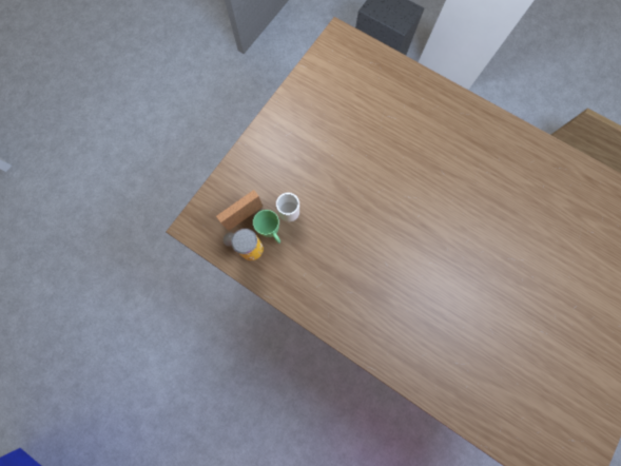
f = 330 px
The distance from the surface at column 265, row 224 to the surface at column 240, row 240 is 5.6 inches.
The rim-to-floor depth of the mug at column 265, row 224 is 2.2 inches.
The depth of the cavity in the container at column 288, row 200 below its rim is 2.8 inches.
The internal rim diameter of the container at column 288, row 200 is 2.3 inches.
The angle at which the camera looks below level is 77 degrees.
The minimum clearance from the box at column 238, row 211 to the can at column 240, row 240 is 2.1 inches.
